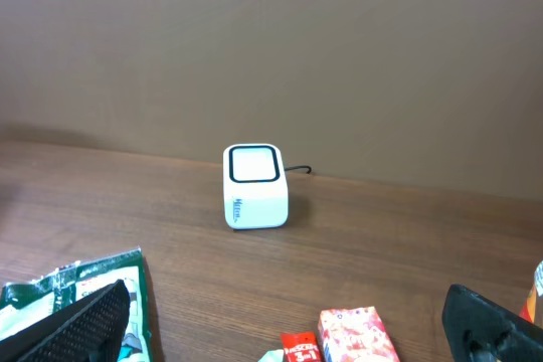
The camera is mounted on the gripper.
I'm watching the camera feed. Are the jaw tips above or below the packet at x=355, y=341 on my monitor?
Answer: Above.
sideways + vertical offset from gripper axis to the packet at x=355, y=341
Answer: 5.7 cm to the right / 16.3 cm down.
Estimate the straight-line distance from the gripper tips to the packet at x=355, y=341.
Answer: ~21.0 cm.
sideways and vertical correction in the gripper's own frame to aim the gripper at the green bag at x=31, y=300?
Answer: 25.7 cm to the left / 17.2 cm down.
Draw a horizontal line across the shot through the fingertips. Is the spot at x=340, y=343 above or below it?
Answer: Below.
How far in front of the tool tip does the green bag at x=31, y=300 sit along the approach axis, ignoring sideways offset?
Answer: ~17.1 cm.
